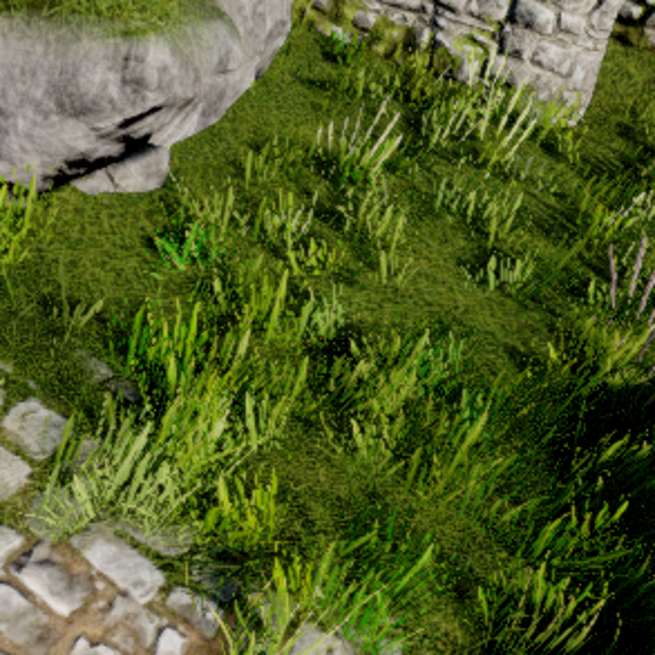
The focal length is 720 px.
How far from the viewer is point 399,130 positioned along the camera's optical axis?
27.6 ft

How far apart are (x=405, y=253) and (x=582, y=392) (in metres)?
1.97

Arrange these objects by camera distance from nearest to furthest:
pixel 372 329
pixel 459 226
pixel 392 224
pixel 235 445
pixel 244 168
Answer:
pixel 235 445 < pixel 372 329 < pixel 392 224 < pixel 244 168 < pixel 459 226

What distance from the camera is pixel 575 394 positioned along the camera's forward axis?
5323mm

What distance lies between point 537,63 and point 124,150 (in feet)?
21.2

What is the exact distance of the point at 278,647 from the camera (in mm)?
3124

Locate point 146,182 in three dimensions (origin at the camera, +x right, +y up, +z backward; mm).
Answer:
(-1528, 1200, -5872)

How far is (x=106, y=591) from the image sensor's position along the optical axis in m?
3.10

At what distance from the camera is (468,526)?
432 centimetres

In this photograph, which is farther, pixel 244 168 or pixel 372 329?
pixel 244 168

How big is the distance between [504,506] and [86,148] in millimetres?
3586

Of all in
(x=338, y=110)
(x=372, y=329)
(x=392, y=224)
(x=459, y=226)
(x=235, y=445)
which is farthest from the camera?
(x=338, y=110)

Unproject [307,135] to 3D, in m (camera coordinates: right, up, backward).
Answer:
(-0.25, 2.00, -7.61)

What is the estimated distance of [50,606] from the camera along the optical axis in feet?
9.68

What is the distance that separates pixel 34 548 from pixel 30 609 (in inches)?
11.3

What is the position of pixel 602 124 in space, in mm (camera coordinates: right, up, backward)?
(3603, 2692, -10203)

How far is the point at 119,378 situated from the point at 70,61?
2.03 metres

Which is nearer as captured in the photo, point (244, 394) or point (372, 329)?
point (244, 394)

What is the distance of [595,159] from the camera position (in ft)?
31.1

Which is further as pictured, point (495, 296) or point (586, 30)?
point (586, 30)

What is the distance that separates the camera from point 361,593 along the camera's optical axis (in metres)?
3.42

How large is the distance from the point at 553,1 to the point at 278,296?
6.53 m

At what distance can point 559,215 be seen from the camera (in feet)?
26.0
